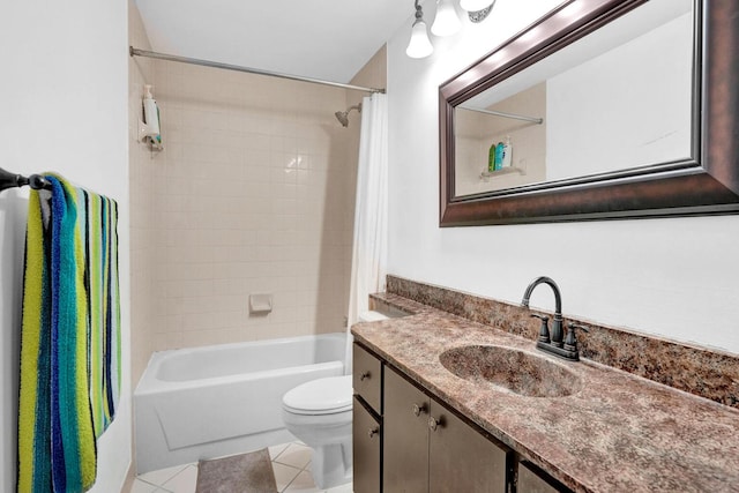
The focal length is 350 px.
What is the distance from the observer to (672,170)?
833 mm

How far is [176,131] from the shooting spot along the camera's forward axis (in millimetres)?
2561

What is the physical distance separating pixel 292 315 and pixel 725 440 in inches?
105

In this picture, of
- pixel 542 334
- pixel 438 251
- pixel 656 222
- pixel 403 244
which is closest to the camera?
pixel 656 222

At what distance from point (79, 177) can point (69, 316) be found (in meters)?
0.66

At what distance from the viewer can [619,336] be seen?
0.95 metres

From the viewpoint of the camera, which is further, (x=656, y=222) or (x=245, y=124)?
(x=245, y=124)

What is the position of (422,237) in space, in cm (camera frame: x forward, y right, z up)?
(190, 28, 5)

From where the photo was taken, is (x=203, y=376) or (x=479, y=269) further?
(x=203, y=376)

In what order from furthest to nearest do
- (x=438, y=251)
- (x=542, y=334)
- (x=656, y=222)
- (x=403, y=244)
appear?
(x=403, y=244), (x=438, y=251), (x=542, y=334), (x=656, y=222)

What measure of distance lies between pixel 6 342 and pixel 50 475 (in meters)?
0.28

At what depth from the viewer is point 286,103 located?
288 centimetres

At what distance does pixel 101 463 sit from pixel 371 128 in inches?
81.3

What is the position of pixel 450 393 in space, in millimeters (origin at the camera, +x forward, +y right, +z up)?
(818, 189, -340)

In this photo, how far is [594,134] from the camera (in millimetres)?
1028

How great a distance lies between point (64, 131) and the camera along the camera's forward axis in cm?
101

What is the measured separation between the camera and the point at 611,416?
708 millimetres

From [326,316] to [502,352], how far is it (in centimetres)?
211

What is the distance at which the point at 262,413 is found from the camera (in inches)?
83.7

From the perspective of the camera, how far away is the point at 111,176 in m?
1.50

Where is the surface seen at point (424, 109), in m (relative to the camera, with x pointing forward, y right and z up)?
(1.88, 0.29, 0.73)

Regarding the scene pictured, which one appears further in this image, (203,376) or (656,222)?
(203,376)

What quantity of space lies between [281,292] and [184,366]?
86 cm
